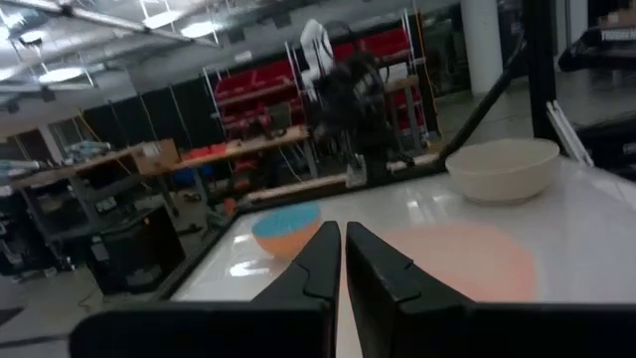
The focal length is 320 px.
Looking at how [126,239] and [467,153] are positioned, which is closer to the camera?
[467,153]

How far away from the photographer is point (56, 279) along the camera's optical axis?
3.384 metres

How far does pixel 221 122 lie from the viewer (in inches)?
181.43

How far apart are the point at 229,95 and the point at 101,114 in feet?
6.579

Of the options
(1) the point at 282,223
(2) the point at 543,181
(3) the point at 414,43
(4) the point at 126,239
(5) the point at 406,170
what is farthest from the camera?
(3) the point at 414,43

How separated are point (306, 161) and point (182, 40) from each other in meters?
2.781

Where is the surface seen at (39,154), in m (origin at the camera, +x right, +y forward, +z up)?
(-3.960, 4.483, 0.387)

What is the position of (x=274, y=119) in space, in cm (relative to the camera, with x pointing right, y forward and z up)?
(-50.1, 355.2, 68.6)

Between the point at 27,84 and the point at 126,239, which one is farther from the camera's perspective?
the point at 27,84

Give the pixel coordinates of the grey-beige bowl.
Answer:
(502, 168)

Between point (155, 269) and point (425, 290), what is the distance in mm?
3047

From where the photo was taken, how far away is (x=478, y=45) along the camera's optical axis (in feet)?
14.517

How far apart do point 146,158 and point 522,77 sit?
3425mm

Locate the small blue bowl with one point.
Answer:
[286,228]

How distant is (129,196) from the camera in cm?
388.7

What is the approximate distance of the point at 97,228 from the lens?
282.7 centimetres

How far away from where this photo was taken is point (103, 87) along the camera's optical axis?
184.76 inches

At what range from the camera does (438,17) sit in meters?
4.503

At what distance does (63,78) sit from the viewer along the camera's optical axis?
4631 millimetres
